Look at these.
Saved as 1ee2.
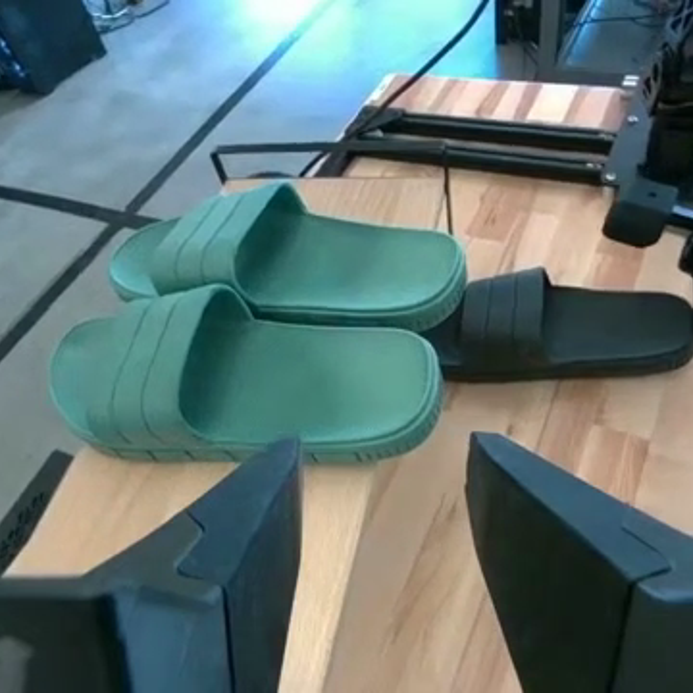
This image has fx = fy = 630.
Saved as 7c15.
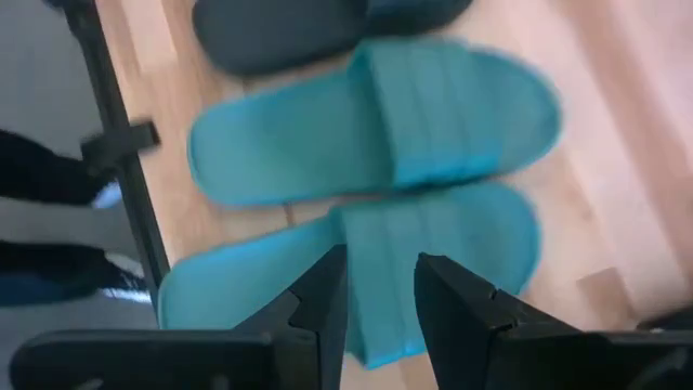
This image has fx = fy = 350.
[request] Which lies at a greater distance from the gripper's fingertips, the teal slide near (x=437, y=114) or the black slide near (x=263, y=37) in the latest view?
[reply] black slide
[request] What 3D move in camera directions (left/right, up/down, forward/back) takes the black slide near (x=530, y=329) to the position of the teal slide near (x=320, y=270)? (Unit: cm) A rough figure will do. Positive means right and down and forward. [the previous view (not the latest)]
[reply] (-17, -4, -9)
